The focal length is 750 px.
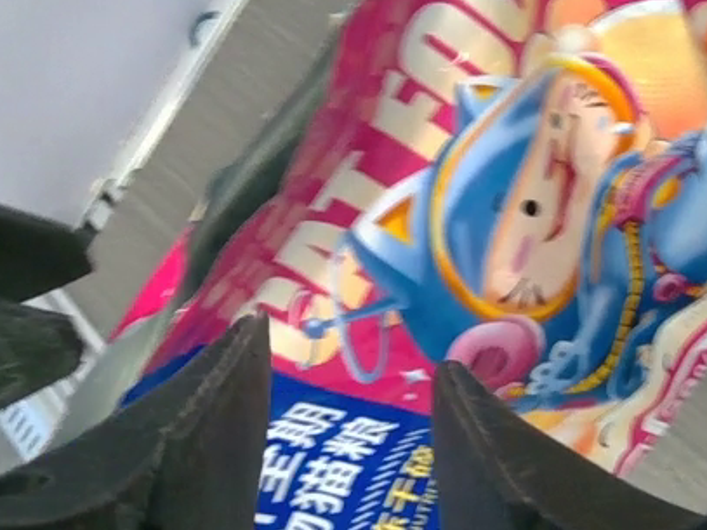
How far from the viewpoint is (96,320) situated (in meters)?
0.60

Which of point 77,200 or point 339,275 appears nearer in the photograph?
point 339,275

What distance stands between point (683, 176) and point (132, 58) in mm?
496

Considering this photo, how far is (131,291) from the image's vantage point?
58.7 centimetres

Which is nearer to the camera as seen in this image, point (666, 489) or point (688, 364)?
point (688, 364)

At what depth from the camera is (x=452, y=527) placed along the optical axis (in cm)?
11.7

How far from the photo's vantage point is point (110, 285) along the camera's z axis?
1.960ft

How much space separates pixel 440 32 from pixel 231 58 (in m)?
0.41

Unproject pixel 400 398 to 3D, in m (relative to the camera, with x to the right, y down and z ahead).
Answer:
(0.015, 0.042, 0.236)

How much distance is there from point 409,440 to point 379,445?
1.1 centimetres

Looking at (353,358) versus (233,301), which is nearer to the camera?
(233,301)

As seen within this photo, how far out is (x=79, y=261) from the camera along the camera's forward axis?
0.641 ft

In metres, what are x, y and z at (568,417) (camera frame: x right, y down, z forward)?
(0.082, 0.059, 0.285)

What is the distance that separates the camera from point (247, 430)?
0.459 ft

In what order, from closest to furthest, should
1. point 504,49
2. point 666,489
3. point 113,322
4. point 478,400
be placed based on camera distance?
1. point 478,400
2. point 504,49
3. point 666,489
4. point 113,322

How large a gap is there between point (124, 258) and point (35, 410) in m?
0.14

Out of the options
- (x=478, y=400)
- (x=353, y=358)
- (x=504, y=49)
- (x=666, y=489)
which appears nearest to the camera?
(x=478, y=400)

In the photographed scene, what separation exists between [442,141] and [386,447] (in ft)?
0.35

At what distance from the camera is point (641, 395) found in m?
0.30

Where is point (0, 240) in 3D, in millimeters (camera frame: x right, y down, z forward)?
(-88, -6, 188)

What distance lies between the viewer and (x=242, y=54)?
1.837 feet

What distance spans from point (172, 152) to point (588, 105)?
1.365ft

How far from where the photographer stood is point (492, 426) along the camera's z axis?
104mm
